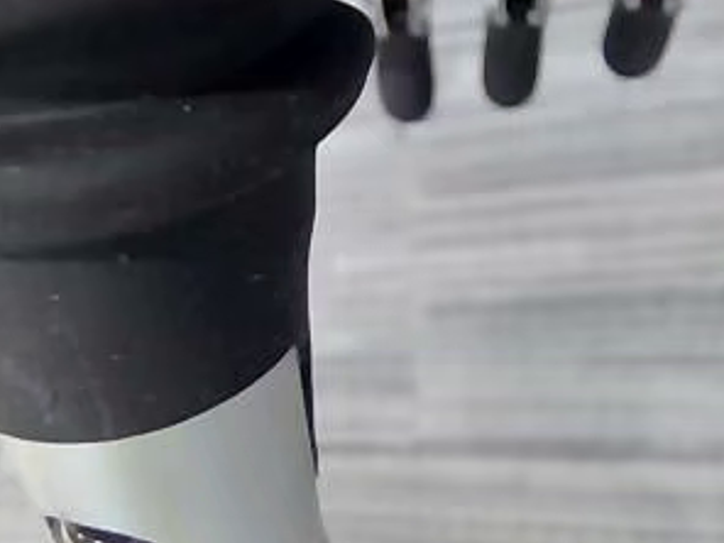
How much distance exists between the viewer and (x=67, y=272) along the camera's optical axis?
0.227 feet

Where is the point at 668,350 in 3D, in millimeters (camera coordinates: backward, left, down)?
(-557, -239, 63)

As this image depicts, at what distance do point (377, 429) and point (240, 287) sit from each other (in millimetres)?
618

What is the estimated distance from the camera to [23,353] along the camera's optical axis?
7.5 cm

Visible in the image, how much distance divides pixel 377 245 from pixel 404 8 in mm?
557

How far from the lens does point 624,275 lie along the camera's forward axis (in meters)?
0.578

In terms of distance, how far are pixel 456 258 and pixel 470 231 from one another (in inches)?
1.07

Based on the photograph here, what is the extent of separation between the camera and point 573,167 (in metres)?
0.606

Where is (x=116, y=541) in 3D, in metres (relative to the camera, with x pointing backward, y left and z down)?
(-0.089, 0.025, 0.028)

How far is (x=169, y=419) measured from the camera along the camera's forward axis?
81 mm

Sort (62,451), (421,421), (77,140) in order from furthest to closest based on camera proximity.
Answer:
1. (421,421)
2. (62,451)
3. (77,140)

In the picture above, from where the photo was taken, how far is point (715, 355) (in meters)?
0.539

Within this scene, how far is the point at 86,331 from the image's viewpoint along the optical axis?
0.240 feet

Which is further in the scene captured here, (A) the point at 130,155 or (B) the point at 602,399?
(B) the point at 602,399

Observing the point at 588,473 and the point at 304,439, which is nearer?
the point at 304,439

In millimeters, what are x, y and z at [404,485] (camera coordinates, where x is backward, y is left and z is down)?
(-661, -39, 180)

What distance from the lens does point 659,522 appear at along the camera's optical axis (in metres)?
0.554

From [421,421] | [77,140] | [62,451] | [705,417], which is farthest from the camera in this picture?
[421,421]

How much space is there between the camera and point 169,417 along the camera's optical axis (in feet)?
0.265

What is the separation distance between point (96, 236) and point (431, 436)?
1.999 ft

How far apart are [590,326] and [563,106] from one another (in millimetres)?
191

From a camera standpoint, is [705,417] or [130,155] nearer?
[130,155]

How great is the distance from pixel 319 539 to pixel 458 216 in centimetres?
56.3
